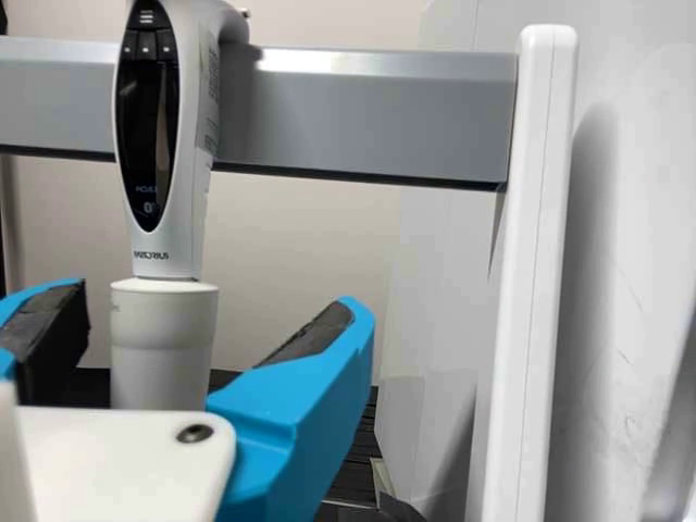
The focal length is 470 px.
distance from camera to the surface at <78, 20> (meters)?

About 0.867 m

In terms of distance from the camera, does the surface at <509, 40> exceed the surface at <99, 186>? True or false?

False

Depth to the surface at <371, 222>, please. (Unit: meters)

About 0.822 m

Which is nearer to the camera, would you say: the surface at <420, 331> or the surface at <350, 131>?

The surface at <350, 131>

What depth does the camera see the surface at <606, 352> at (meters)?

About 0.183 m

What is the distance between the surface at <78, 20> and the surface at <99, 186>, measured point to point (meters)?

About 0.299 m

